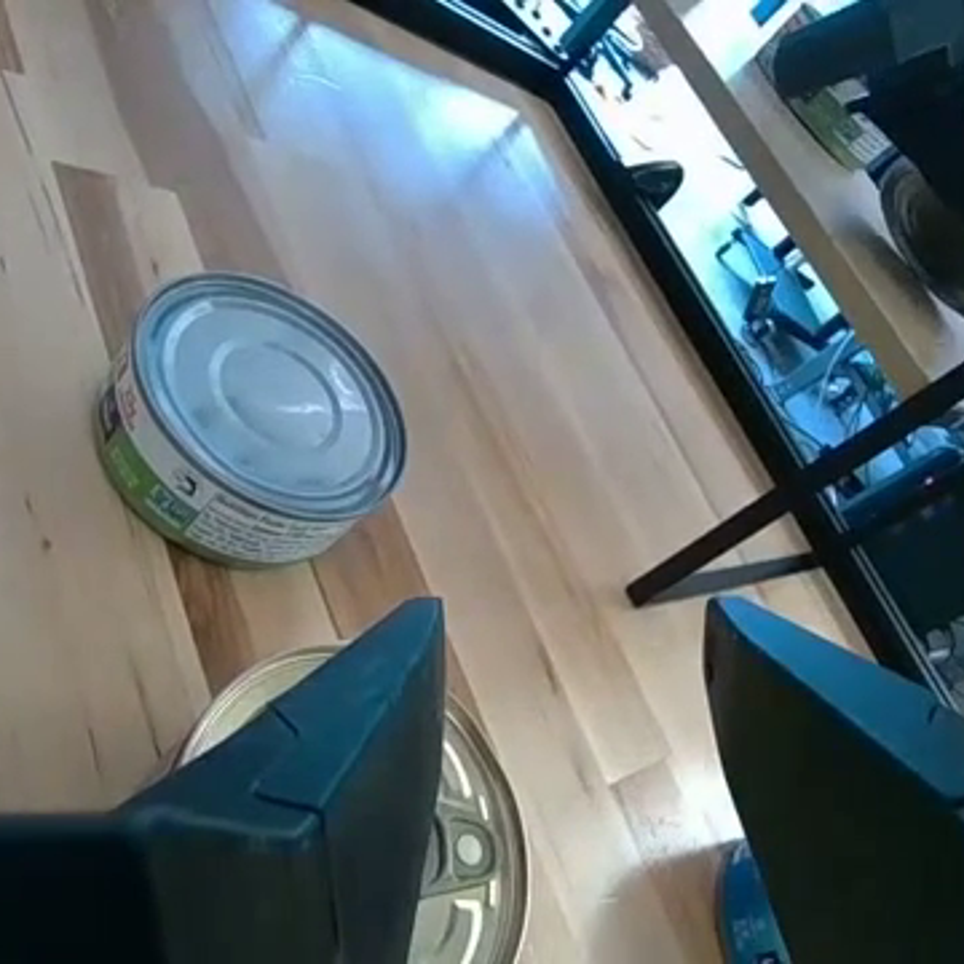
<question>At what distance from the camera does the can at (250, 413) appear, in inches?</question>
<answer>Maybe 9.4 in.</answer>
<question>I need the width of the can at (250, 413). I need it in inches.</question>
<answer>3.1 in</answer>
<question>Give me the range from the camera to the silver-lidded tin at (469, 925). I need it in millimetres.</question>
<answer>186 mm from the camera.</answer>
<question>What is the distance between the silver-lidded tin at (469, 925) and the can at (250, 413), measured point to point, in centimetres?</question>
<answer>Close to 14.0 cm.</answer>
